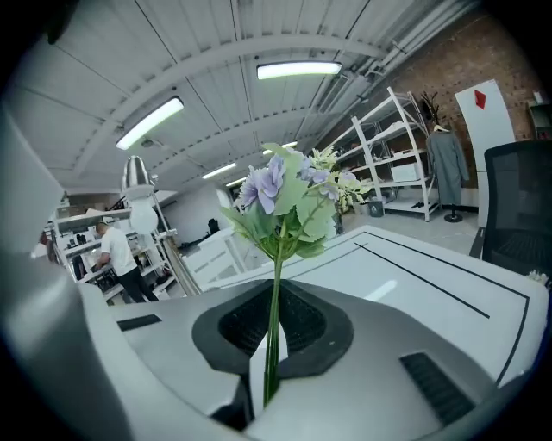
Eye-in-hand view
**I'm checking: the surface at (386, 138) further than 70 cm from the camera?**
yes

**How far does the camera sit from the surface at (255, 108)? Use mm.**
2201 mm

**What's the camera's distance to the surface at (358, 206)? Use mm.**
2579 mm

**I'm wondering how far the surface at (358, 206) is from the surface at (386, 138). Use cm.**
147.0 cm

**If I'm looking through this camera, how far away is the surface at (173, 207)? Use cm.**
485.4 cm

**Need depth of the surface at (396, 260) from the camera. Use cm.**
23.6 cm

